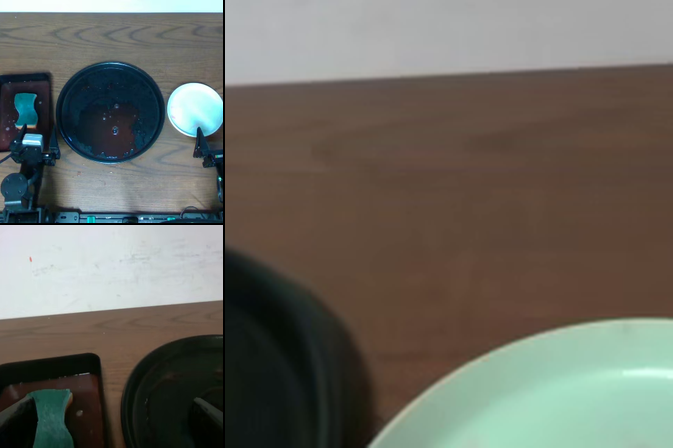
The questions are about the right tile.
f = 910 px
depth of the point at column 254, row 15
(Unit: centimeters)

Close to 63.9 centimeters.

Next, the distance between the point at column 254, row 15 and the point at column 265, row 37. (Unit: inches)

0.7 inches or so.

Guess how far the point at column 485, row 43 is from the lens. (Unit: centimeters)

About 61.8 centimeters.

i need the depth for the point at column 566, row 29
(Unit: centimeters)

The camera is 60.0 centimeters from the point at column 566, row 29.

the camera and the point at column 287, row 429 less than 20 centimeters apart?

No

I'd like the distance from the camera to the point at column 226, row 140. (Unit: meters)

It's about 0.598 meters away.

